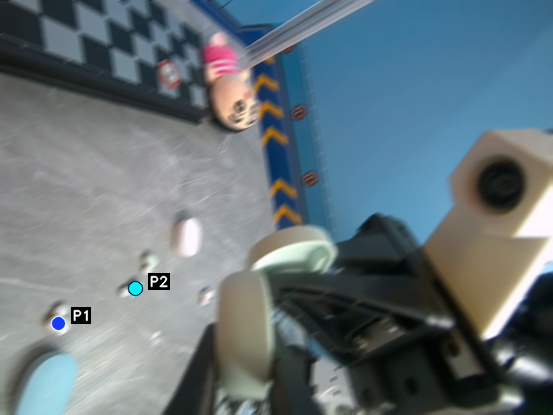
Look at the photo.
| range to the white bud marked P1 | 24.0 cm |
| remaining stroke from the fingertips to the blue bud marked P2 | 17.1 cm |
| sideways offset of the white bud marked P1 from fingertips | Left: 18.8 cm |
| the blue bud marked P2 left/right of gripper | Left |
